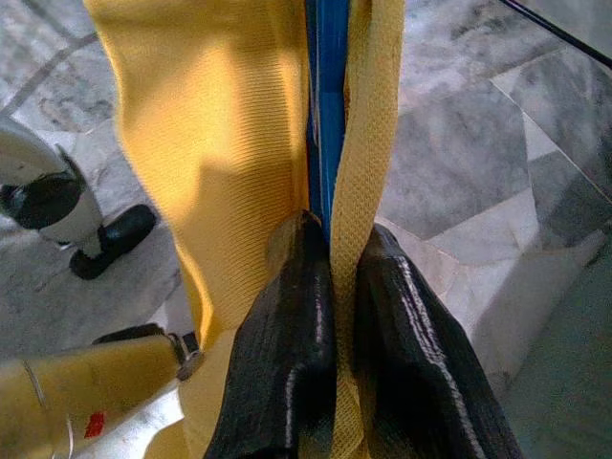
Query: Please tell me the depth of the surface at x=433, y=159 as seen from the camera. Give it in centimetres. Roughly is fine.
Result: about 94 cm
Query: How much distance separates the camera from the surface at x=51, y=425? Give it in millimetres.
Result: about 249 mm
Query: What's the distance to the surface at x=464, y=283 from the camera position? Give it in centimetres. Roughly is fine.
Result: about 88 cm
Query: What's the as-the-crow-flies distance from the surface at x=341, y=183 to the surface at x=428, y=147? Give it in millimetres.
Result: about 946 mm
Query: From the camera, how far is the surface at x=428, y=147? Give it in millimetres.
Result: about 950 mm
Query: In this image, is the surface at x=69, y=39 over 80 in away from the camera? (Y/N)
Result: N
